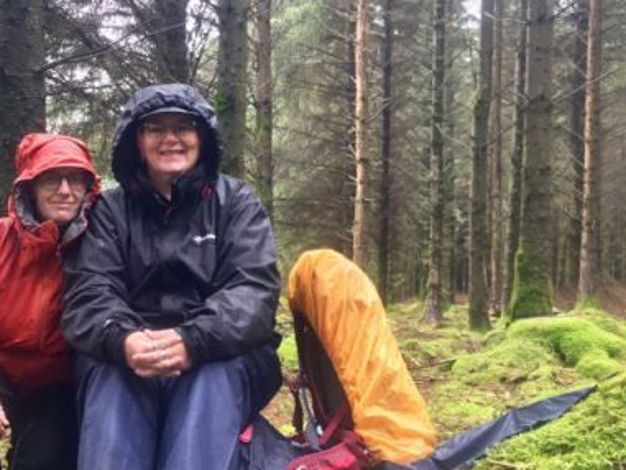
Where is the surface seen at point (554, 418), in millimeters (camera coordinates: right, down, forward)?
(1091, 833, 3325)

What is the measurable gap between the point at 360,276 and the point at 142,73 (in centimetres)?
419

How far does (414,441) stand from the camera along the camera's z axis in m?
2.94

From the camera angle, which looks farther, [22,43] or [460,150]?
[460,150]

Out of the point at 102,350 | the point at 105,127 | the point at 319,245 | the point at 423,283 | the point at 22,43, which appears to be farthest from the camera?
the point at 423,283

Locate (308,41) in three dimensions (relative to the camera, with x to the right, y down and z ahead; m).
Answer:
(-0.13, -4.32, 16.20)

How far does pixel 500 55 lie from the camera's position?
1556 centimetres

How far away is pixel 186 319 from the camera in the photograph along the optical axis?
116 inches

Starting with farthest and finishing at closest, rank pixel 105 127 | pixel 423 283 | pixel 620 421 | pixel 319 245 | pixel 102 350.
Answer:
pixel 423 283, pixel 319 245, pixel 105 127, pixel 620 421, pixel 102 350

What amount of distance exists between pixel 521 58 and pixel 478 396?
1108 centimetres

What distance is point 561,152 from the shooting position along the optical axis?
72.6ft

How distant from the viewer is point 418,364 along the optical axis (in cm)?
671

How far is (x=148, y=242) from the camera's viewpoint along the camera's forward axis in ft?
9.87

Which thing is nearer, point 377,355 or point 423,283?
point 377,355

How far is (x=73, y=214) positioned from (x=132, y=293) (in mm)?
416

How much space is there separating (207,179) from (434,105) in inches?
367

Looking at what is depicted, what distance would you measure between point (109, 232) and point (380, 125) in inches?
595

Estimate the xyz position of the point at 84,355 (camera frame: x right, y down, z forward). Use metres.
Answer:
(-0.91, 0.48, 2.77)

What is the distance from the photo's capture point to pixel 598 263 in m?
21.8

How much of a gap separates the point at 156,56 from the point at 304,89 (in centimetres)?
1023

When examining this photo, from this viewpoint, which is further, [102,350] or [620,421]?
[620,421]

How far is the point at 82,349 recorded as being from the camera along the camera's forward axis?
8.68ft

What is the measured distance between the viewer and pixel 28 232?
2825mm
